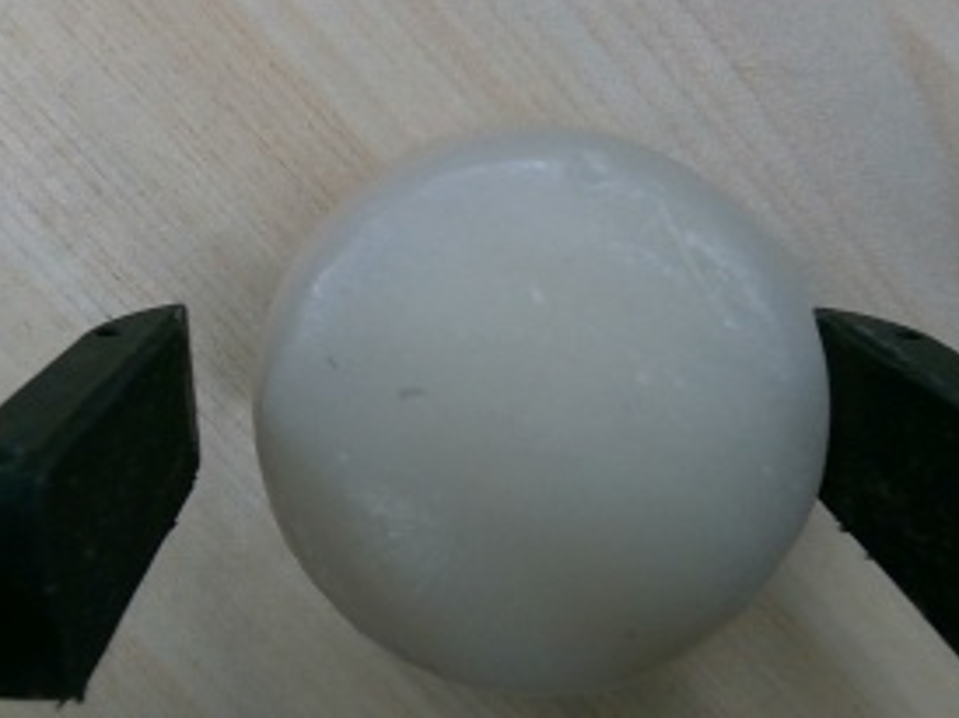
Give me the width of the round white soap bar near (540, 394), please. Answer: Approx. 61mm
